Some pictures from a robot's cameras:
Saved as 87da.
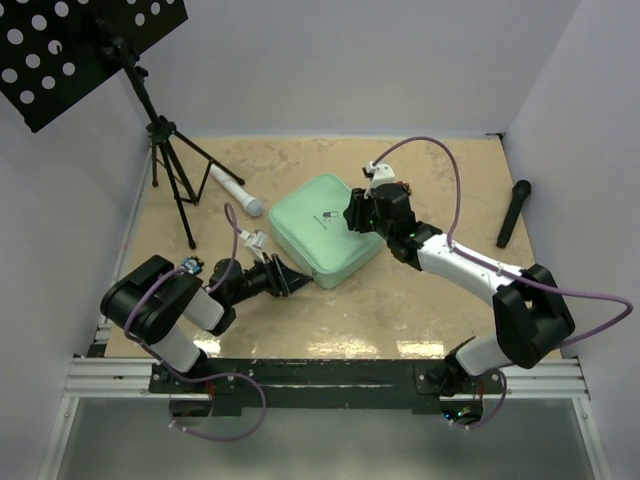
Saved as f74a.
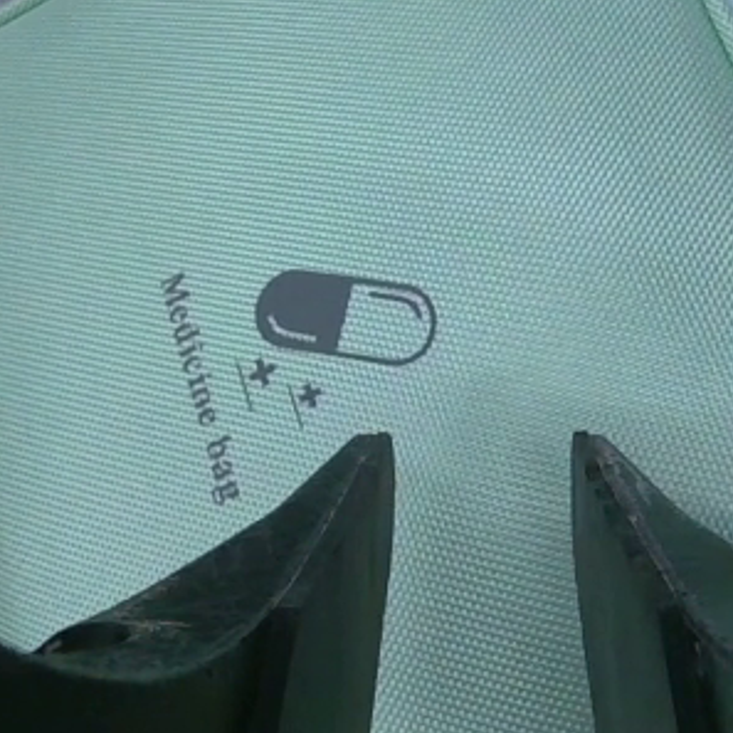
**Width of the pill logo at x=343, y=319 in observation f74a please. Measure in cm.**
1.6 cm

